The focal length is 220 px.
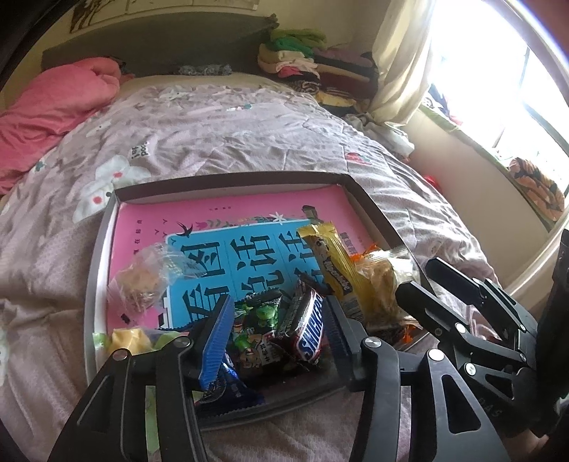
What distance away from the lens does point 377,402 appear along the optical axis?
45mm

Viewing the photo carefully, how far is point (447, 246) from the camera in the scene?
0.885ft

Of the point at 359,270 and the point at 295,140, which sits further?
the point at 295,140

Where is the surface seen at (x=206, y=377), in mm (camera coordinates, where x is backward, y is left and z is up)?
(-64, 26, -47)

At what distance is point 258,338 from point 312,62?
5.919 ft

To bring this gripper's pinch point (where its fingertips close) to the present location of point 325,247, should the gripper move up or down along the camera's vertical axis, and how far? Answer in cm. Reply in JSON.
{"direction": "up", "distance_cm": 3.1}

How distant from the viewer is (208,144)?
1.155 ft

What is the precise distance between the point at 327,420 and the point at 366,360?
10.4 cm

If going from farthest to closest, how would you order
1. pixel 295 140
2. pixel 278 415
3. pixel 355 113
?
pixel 355 113
pixel 295 140
pixel 278 415

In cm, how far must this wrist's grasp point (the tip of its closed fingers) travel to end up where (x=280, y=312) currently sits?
3.6

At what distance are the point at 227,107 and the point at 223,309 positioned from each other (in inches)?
24.51

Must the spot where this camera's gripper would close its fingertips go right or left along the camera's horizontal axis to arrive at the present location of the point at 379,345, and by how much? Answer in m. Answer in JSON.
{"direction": "right", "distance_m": 0.038}

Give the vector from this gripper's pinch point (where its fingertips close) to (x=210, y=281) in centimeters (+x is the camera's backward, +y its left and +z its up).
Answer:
(-5.0, 6.0, 0.2)

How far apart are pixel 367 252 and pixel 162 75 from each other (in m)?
1.836

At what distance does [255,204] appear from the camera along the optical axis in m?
0.251

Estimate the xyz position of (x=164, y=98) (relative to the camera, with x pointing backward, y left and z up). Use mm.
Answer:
(-522, 372, 465)

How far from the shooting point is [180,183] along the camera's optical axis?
0.219 m

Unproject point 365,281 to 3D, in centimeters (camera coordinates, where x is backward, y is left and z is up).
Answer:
(-16.8, -6.9, -3.1)

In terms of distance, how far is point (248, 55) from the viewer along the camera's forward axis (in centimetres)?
131.9

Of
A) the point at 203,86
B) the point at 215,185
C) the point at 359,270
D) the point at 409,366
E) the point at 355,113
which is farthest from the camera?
the point at 355,113

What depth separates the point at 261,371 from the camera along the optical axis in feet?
0.407

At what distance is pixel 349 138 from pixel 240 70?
149.6 centimetres

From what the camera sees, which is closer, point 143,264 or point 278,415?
point 278,415

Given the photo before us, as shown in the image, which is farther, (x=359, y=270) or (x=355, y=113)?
(x=355, y=113)

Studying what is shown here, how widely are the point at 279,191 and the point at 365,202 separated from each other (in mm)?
112

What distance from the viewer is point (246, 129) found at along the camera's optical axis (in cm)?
44.0

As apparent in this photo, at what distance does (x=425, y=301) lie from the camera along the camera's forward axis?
0.109m
